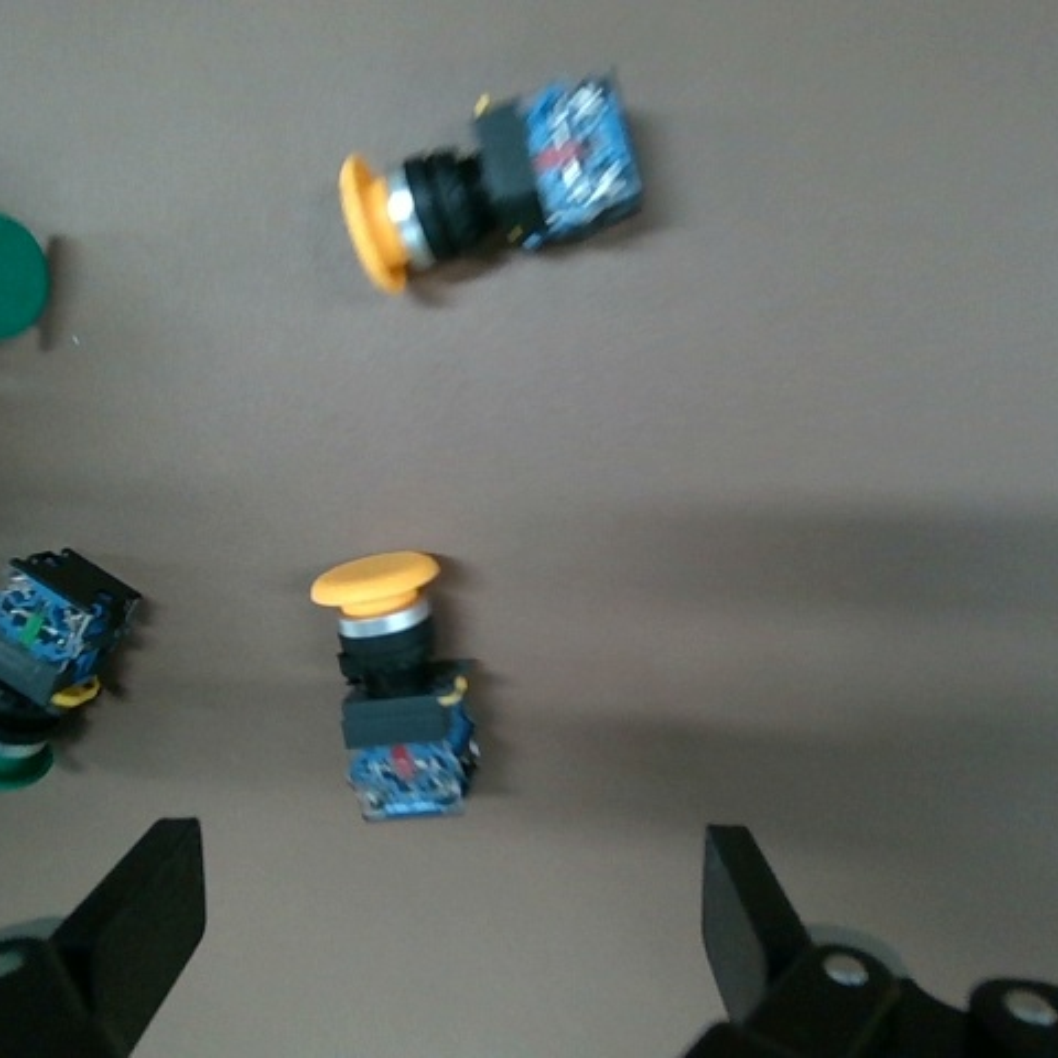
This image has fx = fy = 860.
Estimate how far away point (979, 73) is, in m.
0.228
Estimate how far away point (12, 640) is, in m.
0.273
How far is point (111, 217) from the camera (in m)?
0.274
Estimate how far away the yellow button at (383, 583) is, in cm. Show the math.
Actual size ~ 3.8 cm
Edges: (315, 603), (438, 568)
Size in pixels = sqrt((438 - 315)**2 + (603 - 568)**2) = 128 px
Distance from the camera = focal length * actual size / size in pixels = 860 * 3.8 / 128 = 25.5 cm
